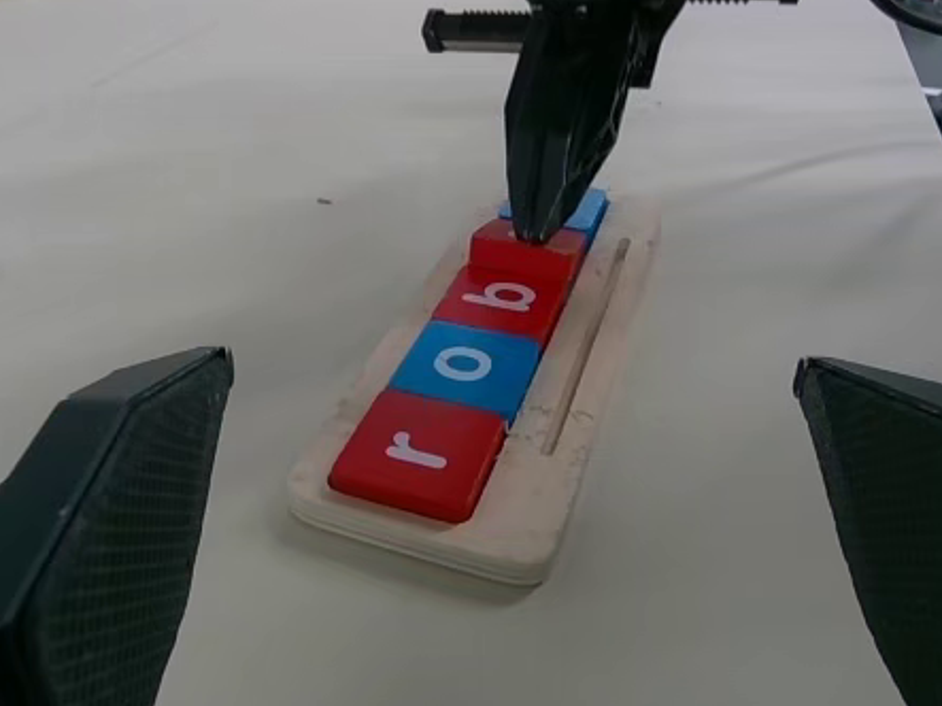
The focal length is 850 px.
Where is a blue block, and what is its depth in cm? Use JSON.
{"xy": [464, 366], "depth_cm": 20.9}
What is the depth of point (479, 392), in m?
0.200
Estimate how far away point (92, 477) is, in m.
0.067
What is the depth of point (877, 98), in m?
0.400
